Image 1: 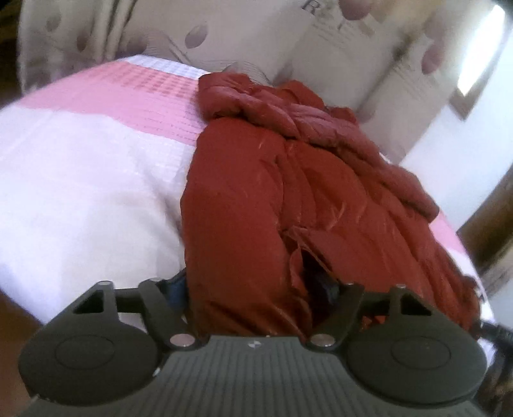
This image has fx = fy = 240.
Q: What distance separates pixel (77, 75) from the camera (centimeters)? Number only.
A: 29.4
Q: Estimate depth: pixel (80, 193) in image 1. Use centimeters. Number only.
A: 16.2
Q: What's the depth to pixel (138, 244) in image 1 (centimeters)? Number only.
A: 15.6
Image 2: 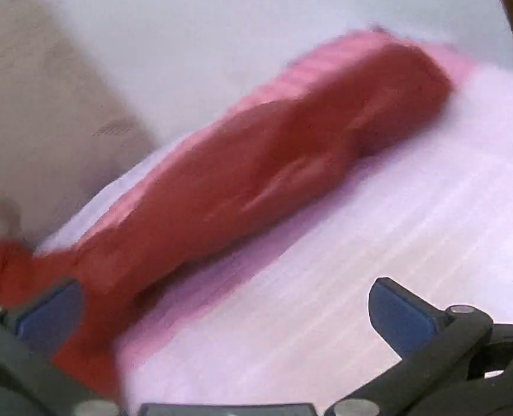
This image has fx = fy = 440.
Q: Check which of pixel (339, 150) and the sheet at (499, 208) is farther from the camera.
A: pixel (339, 150)
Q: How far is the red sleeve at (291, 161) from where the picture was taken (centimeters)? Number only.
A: 33.5
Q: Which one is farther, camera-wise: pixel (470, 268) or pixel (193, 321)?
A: pixel (193, 321)
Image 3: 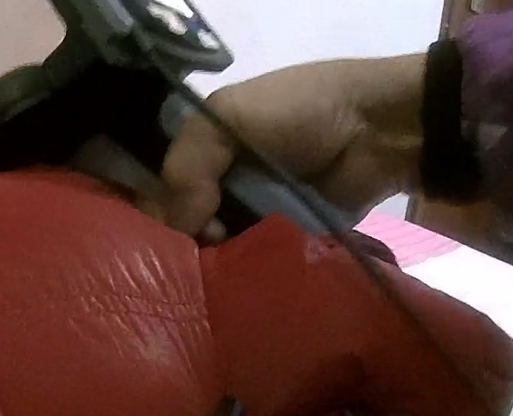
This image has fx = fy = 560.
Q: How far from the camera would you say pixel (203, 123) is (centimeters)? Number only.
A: 19.2
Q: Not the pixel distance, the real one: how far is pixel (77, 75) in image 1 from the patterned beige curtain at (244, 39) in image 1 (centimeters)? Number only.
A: 41.0
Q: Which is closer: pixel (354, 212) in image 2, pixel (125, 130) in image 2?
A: pixel (354, 212) in image 2
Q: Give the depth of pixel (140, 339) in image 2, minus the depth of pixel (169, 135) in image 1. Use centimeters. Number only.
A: 6.1
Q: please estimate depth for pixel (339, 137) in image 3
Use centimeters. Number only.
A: 19.8
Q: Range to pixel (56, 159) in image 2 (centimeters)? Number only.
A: 54.6
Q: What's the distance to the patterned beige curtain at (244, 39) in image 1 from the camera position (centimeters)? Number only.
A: 49.5
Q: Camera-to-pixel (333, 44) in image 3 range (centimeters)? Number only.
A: 77.3
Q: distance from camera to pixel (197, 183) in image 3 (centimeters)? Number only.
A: 19.3
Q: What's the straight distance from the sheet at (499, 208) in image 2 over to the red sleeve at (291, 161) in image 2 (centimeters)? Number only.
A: 16.0
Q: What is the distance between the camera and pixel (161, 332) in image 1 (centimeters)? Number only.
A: 6.1
